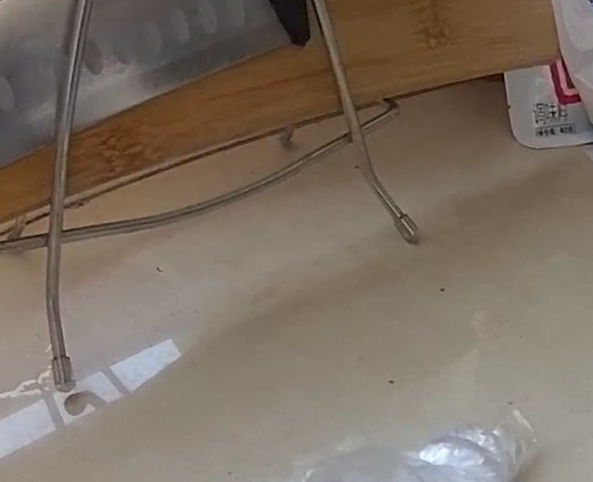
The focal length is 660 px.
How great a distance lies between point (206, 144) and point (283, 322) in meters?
0.067

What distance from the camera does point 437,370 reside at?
20.4 centimetres

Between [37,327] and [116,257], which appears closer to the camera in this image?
[37,327]

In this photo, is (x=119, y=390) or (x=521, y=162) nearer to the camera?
(x=119, y=390)

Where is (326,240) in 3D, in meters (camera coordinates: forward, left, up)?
(0.268, -0.012, 0.000)

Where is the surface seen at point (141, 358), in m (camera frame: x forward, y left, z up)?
(0.219, 0.054, -0.039)

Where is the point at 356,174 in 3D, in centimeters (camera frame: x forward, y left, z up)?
(31.3, -2.8, 3.2)

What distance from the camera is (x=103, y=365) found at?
8.59 inches

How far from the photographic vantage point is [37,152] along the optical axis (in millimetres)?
194

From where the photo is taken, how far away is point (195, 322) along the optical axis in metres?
0.233

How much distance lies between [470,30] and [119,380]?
0.648 feet

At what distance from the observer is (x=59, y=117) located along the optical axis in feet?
0.626

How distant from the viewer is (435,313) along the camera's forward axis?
0.226 metres

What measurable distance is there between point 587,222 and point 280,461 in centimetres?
17.6

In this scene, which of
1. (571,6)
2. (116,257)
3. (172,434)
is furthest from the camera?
(571,6)

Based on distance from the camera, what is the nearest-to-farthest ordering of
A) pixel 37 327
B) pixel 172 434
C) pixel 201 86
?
pixel 172 434
pixel 201 86
pixel 37 327

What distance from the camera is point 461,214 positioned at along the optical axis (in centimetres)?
27.8

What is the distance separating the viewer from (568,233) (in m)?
0.263

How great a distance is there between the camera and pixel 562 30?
30.6 cm

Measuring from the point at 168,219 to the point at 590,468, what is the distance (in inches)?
7.95

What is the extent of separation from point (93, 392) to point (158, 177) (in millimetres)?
138

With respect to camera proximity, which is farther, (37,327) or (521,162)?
(521,162)

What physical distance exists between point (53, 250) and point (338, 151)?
6.65 inches
